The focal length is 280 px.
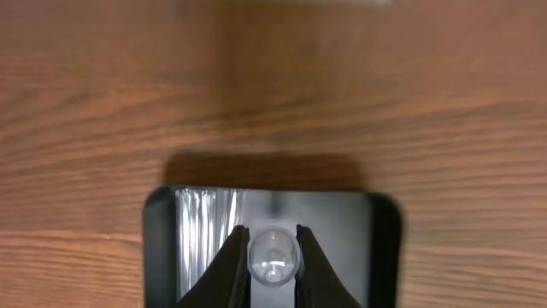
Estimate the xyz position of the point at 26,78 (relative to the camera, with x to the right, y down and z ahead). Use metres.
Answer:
(-0.212, -0.068, 0.238)

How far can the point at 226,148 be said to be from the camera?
23.4 centimetres

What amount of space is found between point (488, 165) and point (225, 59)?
234mm

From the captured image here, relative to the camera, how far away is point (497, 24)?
22.0 centimetres

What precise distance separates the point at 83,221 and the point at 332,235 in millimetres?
216

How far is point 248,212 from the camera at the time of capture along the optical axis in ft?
0.764

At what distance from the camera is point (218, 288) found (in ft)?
0.213

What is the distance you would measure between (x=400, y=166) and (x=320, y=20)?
136mm

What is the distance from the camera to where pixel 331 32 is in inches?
8.88

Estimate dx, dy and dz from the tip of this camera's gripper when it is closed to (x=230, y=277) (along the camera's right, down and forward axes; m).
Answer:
(-0.012, 0.002, -0.025)

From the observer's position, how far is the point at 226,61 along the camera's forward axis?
0.230 metres

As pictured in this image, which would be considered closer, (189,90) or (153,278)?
(153,278)

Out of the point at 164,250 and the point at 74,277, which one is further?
the point at 74,277

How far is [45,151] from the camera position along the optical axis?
9.48 inches

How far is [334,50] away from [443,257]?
0.196 m

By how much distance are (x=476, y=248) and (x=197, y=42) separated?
11.41 inches

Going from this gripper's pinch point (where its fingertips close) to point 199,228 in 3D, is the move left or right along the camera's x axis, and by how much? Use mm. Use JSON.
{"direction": "left", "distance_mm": 63}

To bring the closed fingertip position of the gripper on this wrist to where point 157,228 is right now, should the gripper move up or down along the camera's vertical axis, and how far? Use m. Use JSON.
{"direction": "down", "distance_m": 0.025}

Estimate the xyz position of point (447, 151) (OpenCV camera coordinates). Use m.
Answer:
(0.143, -0.005, 0.228)

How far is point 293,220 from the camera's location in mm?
232

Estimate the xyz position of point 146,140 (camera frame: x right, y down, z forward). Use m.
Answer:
(-0.108, -0.014, 0.237)

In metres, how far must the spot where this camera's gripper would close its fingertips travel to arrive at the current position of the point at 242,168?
0.141

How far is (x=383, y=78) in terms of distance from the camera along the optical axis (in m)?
0.226

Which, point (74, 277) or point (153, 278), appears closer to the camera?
point (153, 278)

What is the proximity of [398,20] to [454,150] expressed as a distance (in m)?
0.115
